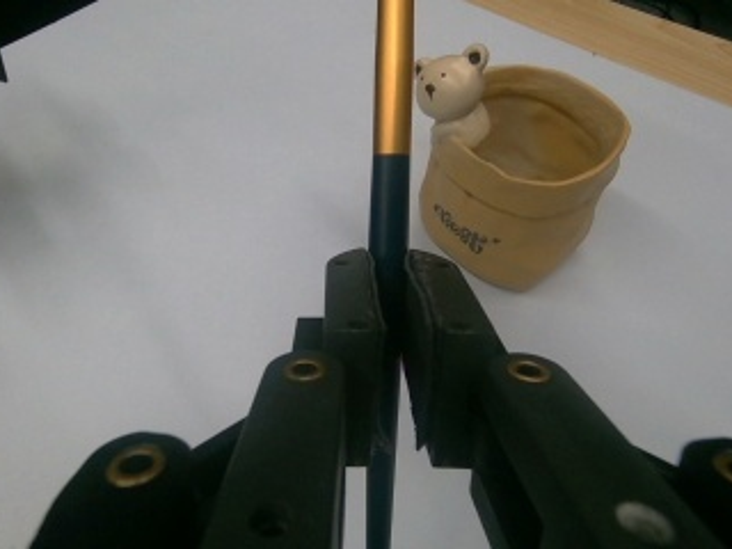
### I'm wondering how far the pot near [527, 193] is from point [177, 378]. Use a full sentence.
A string stretched from point [177, 378] to the pot near [527, 193] would measure 18.2 cm.

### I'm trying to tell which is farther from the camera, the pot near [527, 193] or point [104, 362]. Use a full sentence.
In this photo, of the pot near [527, 193] and point [104, 362], the more distant one is point [104, 362].

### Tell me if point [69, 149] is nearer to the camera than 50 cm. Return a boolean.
true

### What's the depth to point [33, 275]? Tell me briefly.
Looking through the camera, point [33, 275] is about 28.6 cm away.

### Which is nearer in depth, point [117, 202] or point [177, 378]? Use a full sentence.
Looking at point [117, 202] and point [177, 378], what sits nearer the lens is point [177, 378].

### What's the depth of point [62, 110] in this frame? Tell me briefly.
The distance between the lens and point [62, 110] is 37.3 cm.

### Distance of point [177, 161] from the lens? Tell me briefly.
The z-distance from the camera to point [177, 161] is 33.1 cm.

